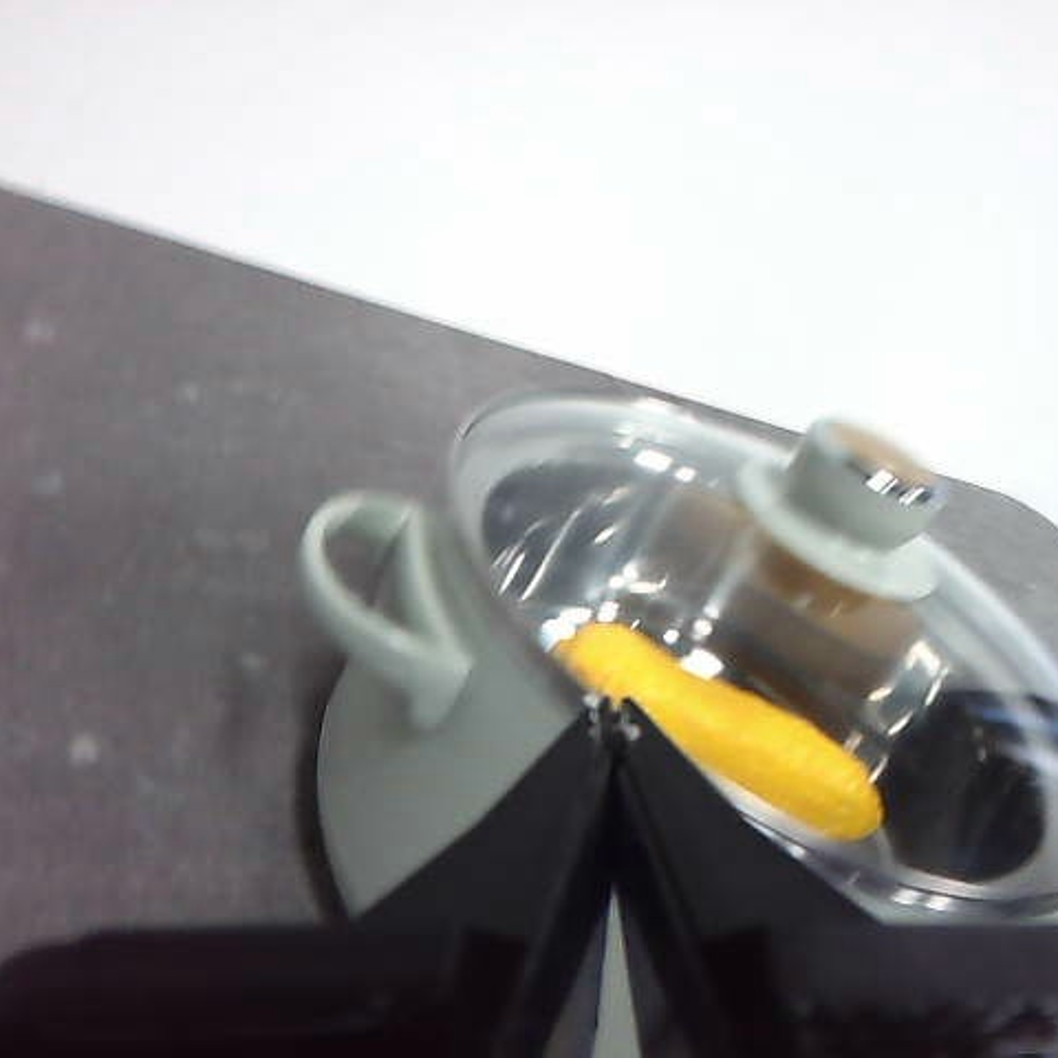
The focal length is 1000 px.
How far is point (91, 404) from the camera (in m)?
0.494
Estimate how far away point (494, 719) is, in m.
0.243
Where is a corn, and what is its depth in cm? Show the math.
Position in the image: (763, 748)
Opposite edges: (572, 637), (881, 815)
Size in the image = √((881 − 572)² + (815 − 637)²) = 357 px
Real size ≈ 12.9 cm
Distance = focal length × real size ÷ size in the image = 1000 × 12.9 ÷ 357 = 36.1 cm
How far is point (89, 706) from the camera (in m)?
0.344
